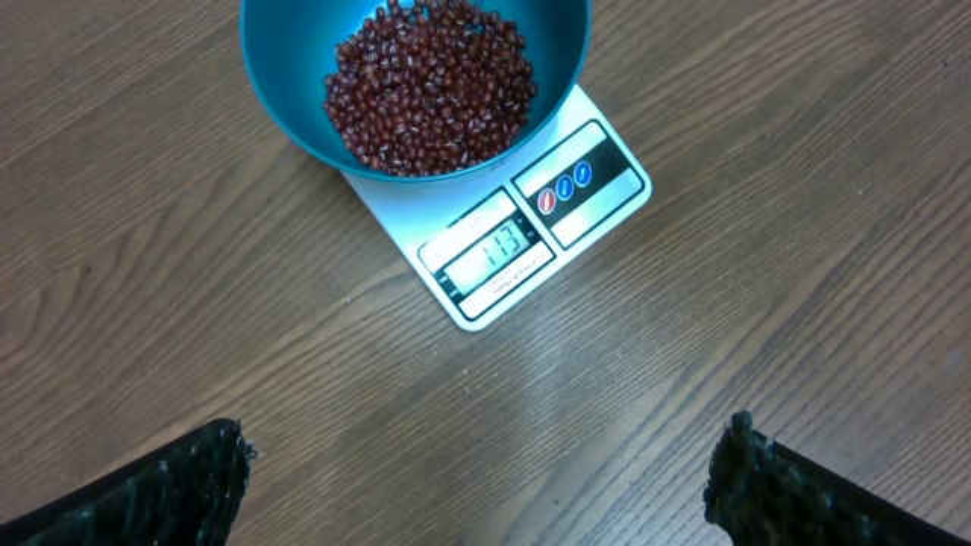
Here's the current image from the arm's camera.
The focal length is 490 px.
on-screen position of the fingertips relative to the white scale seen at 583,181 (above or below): below
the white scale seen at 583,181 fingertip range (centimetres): 23.9
